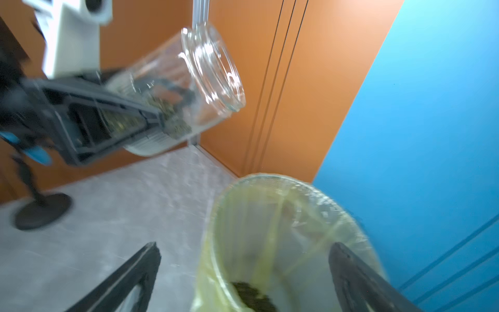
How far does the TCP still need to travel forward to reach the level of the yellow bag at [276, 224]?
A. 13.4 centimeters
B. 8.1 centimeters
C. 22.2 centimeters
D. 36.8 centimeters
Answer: C
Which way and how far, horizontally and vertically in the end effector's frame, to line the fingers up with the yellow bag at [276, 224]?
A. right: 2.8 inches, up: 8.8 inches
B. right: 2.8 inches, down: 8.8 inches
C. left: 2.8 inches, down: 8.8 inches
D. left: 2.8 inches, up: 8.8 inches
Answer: B
